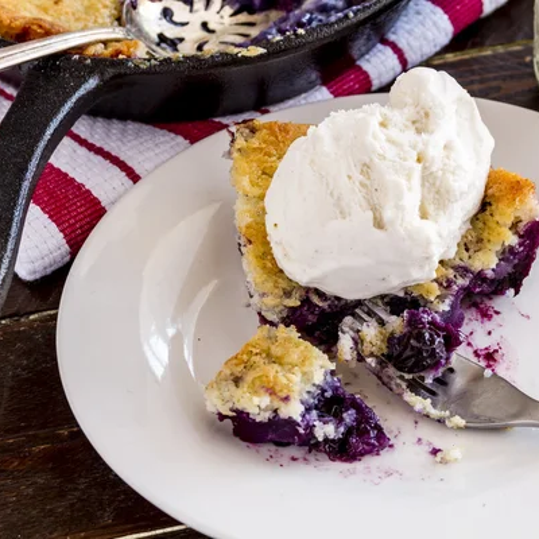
Prompt: farther from camera: the scoop of vanilla ice cream at (380, 189) than pixel (152, 93)? Reply YES or NO.
Response: NO

Prompt: Length of the straight line joining the slice of blueberry cobbler at (408, 309) and the blueberry at (417, 349)? (Unit: cm)
Response: 2.7

Prompt: What is the distance between the camera and pixel (462, 462)? (Unit: cm)
Response: 43.3

